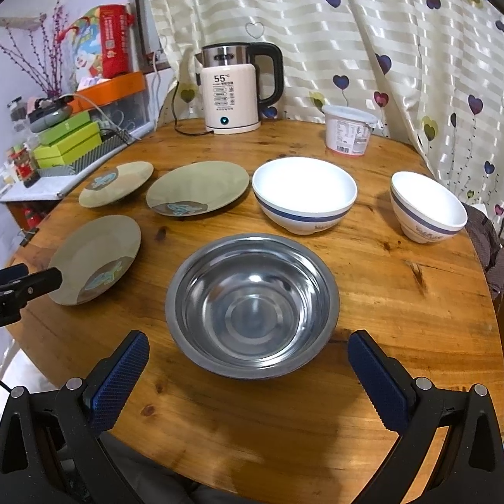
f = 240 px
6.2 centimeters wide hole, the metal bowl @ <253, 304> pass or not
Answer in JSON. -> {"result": false}
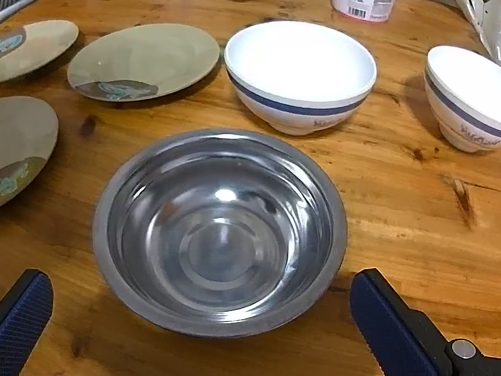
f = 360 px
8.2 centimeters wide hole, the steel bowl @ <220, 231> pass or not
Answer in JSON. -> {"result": false}
